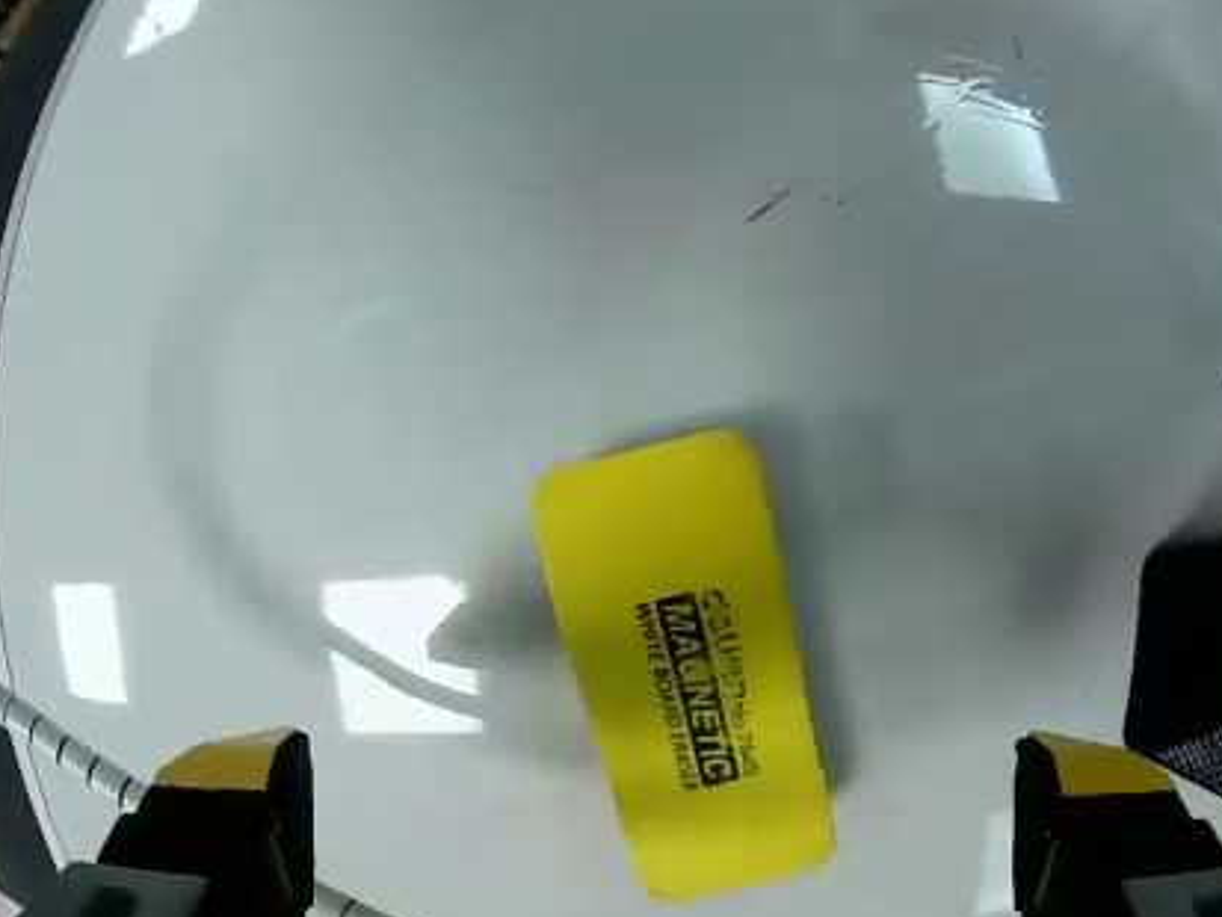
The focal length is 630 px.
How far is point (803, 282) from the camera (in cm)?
15.8
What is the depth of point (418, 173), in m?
0.157
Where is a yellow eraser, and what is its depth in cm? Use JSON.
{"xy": [658, 548], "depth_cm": 13.0}
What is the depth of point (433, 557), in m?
0.155
